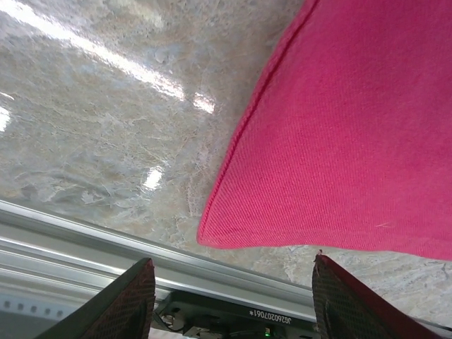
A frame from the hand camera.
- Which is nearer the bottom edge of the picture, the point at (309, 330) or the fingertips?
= the point at (309, 330)
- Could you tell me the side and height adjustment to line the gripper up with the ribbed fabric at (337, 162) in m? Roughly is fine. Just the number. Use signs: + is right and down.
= 0.05, -0.01
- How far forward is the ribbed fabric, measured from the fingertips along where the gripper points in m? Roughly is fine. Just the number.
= 0.06
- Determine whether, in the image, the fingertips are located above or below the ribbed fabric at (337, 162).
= below
